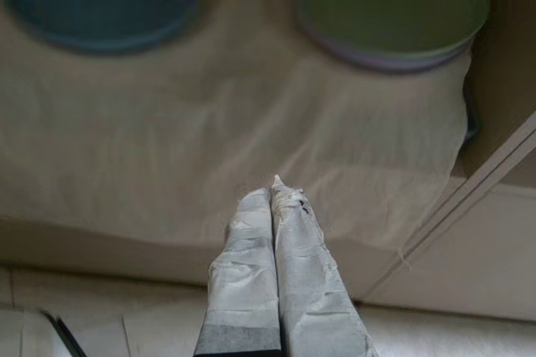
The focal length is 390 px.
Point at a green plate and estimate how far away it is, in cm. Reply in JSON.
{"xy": [399, 29], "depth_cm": 39.2}
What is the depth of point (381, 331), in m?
0.760
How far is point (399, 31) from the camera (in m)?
0.389
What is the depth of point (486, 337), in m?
0.784
